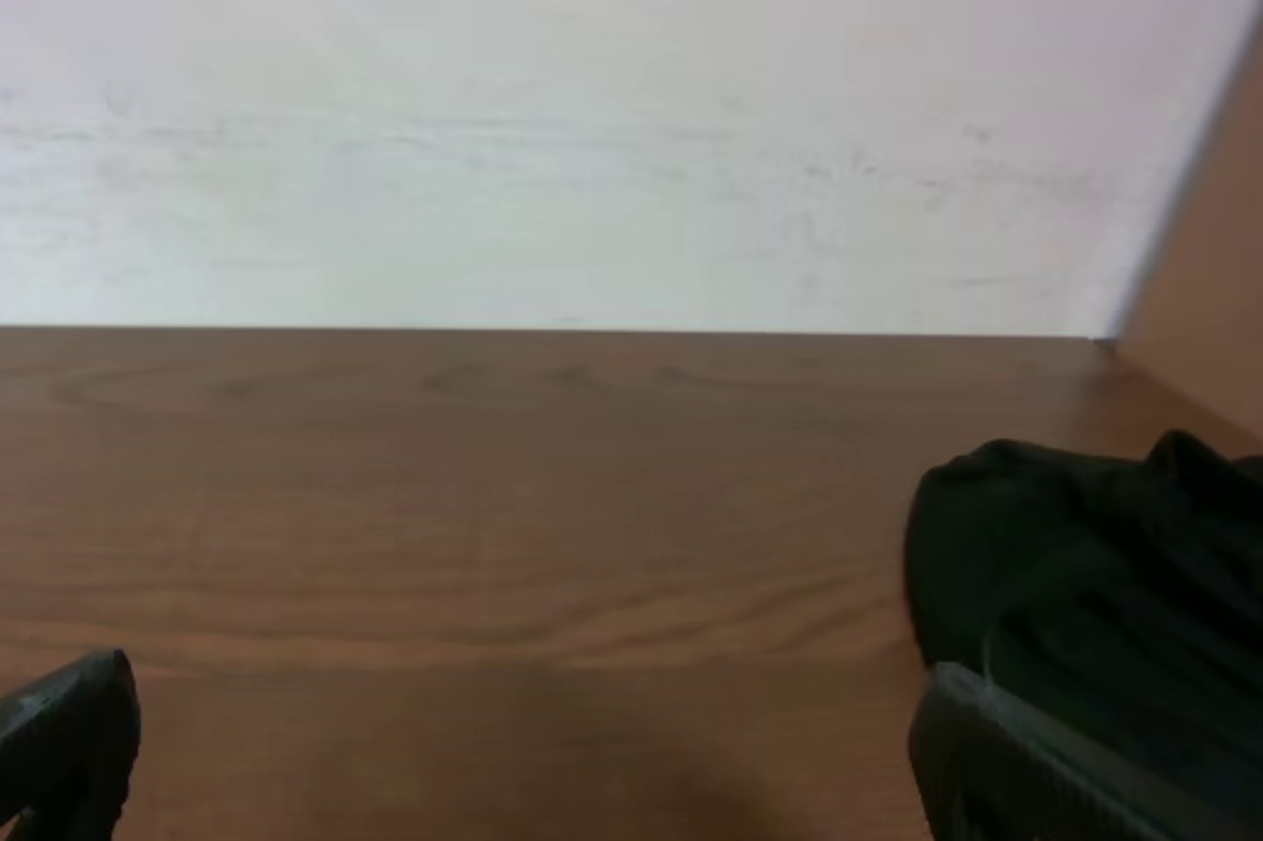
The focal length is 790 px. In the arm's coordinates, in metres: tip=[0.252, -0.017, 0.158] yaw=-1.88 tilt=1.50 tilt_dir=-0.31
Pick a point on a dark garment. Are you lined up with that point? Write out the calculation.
Dark garment: pixel (1106, 573)
Going straight down, the gripper lands: below the picture
Offset right in the picture: about 0.243 m
Offset up in the picture: about 0.194 m
Picture right, in the arm's axes = (cos(yaw), sin(yaw)) = (cos(-1.88), sin(-1.88)) = (-0.304, -0.953)
Picture up, in the arm's axes = (-sin(yaw), cos(yaw)) = (0.953, -0.304)
Move = offset right * picture right + offset up * picture up = 0.243 * (-0.304, -0.953) + 0.194 * (0.953, -0.304) = (0.111, -0.291) m
Goal = tip + move = (0.252, -0.017) + (0.111, -0.291) = (0.363, -0.308) m
Distance to move = sqrt(0.111^2 + (-0.291)^2) = 0.311 m
Lined up (within 0.02 m)? 0.311 >= 0.02, so no
